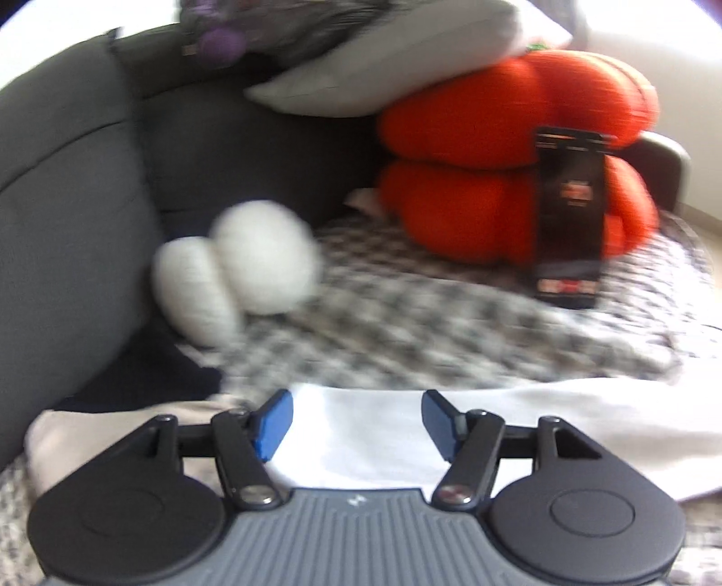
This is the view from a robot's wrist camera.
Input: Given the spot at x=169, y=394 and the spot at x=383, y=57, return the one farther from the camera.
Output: the spot at x=383, y=57
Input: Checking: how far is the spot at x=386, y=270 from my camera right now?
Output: 0.336 metres
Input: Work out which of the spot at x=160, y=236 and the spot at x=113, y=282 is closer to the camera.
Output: the spot at x=113, y=282
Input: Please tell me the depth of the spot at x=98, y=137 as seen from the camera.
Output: 0.254 metres
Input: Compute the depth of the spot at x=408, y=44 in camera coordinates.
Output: 0.229 metres
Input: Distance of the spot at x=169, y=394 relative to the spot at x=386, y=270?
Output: 0.230 metres
